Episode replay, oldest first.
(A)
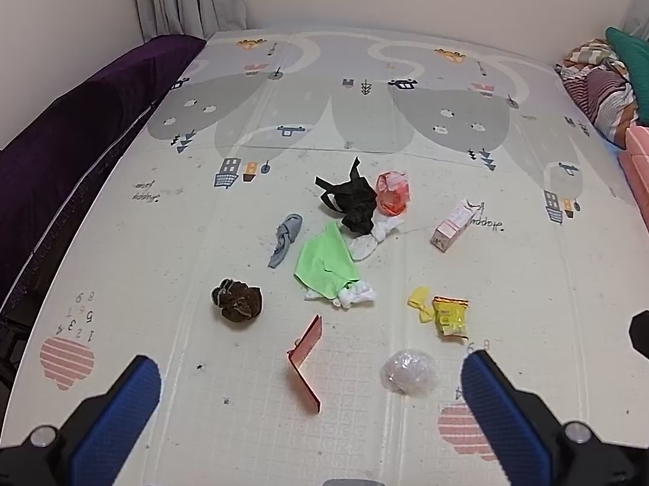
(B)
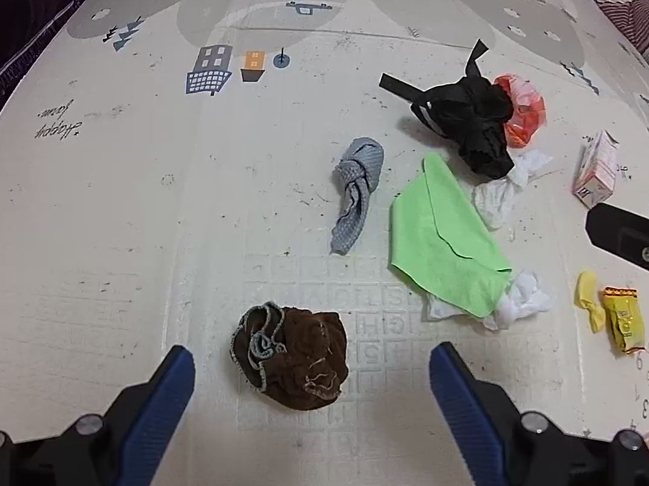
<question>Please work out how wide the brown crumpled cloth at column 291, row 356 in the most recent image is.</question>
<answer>About 8.1 cm.</answer>
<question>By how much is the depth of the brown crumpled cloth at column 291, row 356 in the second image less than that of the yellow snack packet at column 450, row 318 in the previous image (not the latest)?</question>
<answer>38.2 cm.</answer>
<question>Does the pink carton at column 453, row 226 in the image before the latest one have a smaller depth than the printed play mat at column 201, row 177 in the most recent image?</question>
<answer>No.</answer>
